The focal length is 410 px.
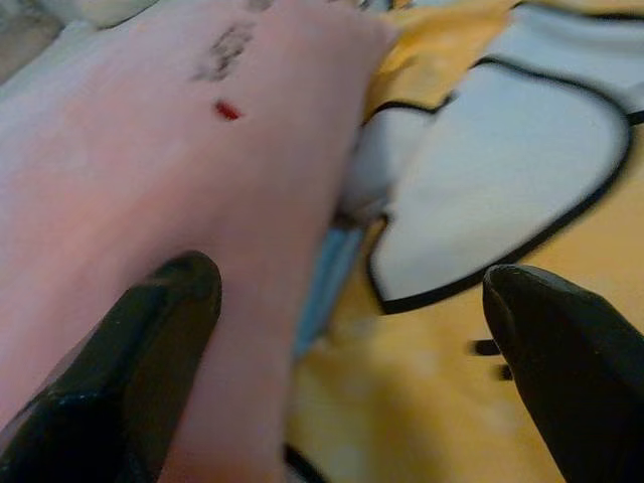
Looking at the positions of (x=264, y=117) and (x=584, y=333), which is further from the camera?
(x=264, y=117)

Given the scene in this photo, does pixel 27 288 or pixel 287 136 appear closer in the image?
pixel 27 288

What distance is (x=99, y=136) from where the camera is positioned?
136 mm

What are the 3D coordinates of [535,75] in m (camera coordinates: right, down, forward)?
(0.085, -0.064, 0.161)

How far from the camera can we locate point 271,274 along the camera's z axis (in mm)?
134

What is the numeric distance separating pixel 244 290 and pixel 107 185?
0.050 m

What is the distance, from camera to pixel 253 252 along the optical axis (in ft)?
0.418

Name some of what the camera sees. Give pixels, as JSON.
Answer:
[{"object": "blanket", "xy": [503, 201]}]

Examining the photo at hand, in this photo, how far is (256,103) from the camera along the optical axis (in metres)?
0.161

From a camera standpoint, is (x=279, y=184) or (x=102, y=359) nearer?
(x=102, y=359)

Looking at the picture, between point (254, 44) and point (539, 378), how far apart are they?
16.9cm

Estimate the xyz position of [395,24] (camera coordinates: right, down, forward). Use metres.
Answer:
(0.053, -0.151, 0.289)

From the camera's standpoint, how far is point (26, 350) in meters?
0.088

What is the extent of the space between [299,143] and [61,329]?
0.357 ft

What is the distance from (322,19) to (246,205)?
15.5cm

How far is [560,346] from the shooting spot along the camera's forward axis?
0.073m

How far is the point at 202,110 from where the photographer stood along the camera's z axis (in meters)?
0.147

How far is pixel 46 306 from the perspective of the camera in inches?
3.69
